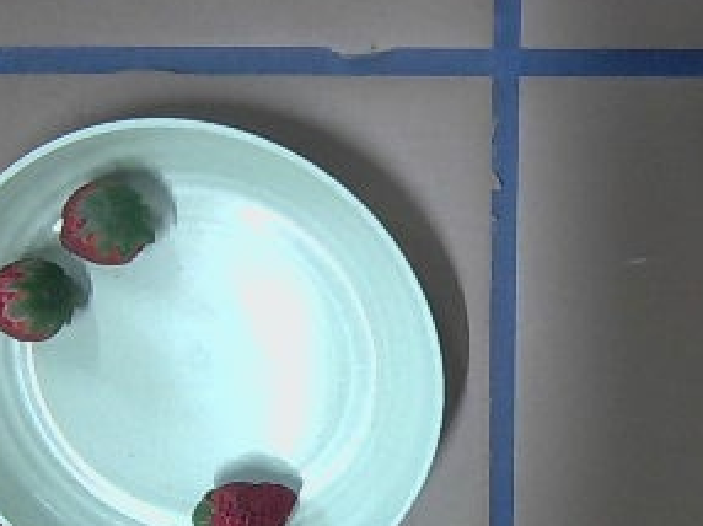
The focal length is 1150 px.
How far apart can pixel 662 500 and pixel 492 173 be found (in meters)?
0.148

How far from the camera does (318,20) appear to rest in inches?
16.72

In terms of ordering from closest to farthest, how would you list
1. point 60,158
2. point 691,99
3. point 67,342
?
point 691,99, point 60,158, point 67,342

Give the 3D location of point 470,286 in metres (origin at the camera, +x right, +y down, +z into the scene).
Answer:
(0.045, 0.009, 0.437)

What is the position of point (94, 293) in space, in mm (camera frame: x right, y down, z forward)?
(-98, 12, 460)

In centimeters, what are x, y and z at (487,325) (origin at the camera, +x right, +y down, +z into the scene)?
(5.2, 2.4, 44.0)

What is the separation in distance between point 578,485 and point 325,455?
0.102m

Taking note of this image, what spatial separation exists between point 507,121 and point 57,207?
16.9cm

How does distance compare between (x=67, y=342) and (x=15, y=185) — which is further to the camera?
(x=67, y=342)

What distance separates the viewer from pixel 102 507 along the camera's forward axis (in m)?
0.478

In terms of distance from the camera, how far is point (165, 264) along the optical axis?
0.452 metres

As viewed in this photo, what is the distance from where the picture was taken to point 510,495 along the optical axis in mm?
455

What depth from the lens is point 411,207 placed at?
17.10 inches

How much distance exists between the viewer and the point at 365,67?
42.5cm

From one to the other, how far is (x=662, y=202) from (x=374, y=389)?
5.13 inches

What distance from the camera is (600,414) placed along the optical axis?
0.440 m

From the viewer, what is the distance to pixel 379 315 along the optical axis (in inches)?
17.13

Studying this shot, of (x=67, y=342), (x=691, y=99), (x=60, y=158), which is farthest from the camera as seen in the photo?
(x=67, y=342)

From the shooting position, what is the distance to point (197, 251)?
44.8 centimetres

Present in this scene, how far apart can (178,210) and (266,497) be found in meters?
0.116

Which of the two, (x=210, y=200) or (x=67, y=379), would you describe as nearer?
(x=210, y=200)

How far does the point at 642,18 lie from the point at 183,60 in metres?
0.167

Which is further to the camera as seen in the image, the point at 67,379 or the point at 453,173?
the point at 67,379
